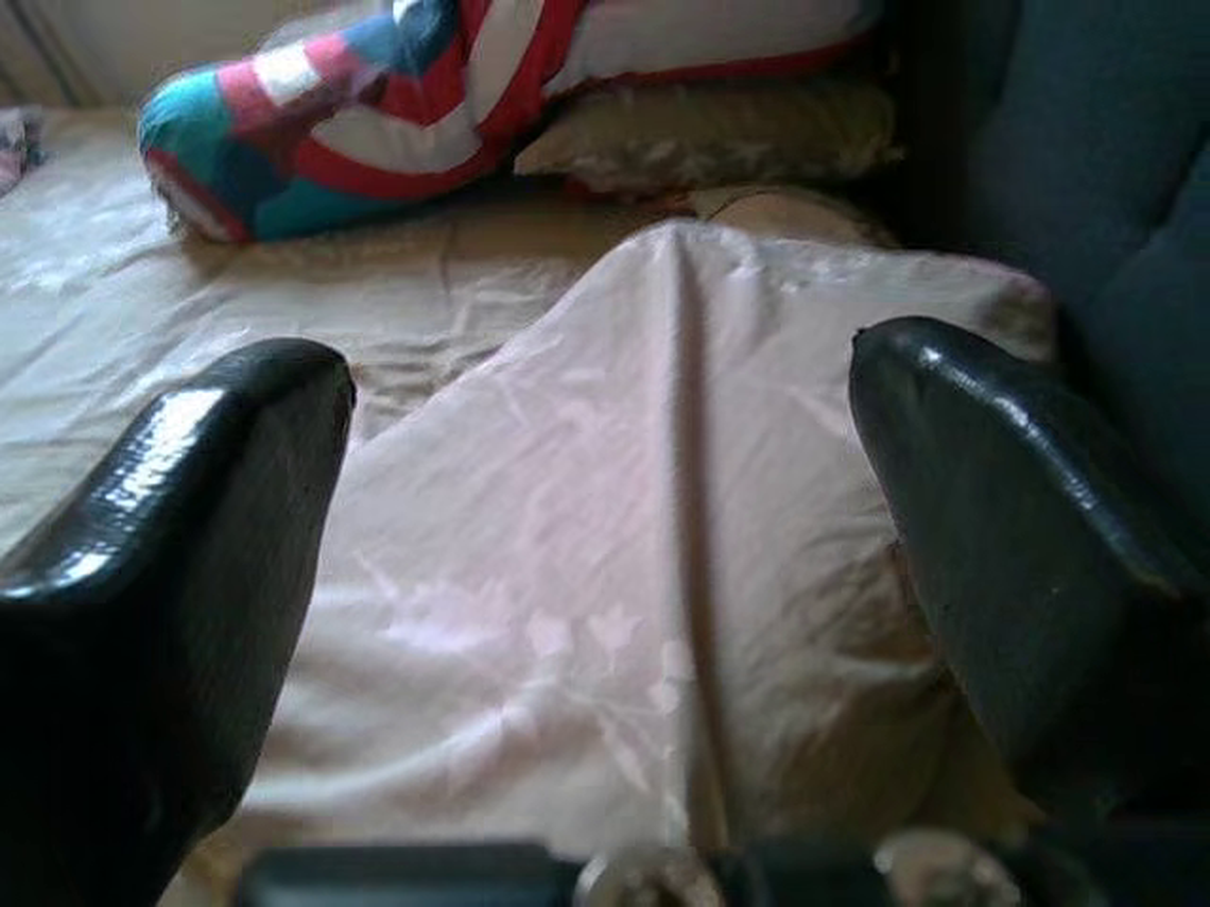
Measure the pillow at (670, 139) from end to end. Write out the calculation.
True span ≈ 39.8 cm
Endpoints: (529, 146), (893, 128)
Apparent span = sqrt((893 - 529)^2 + (146 - 128)^2) = 364 px
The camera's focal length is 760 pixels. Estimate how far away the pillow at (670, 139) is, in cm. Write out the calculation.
Distance from the camera = focal length * true span / apparent span = 760 * 39.8 / 364 = 83.1 cm
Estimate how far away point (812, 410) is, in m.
0.443
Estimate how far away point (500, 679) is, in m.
0.321
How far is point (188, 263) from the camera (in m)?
0.887
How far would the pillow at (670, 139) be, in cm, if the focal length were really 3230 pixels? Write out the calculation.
Distance from the camera = focal length * true span / apparent span = 3230 * 39.8 / 364 = 353.2 cm
